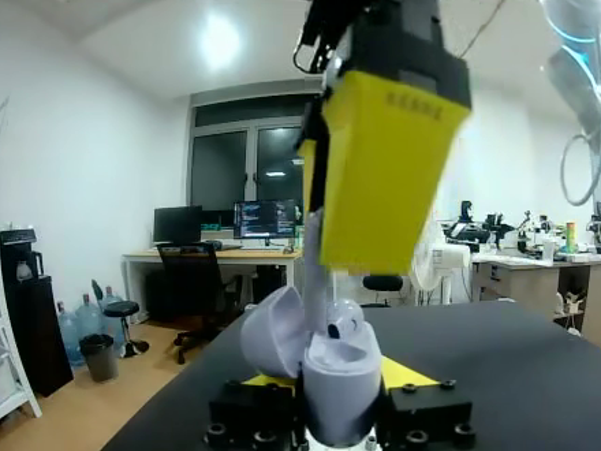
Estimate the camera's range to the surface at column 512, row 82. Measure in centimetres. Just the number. 211
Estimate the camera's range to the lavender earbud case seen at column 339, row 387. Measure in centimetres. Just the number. 7
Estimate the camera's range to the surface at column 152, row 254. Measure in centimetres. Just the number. 232
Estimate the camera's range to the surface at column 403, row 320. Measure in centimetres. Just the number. 55
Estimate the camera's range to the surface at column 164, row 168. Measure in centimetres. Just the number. 299
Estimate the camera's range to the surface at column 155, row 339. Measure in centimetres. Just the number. 217
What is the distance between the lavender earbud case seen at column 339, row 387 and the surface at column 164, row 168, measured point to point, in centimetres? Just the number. 339
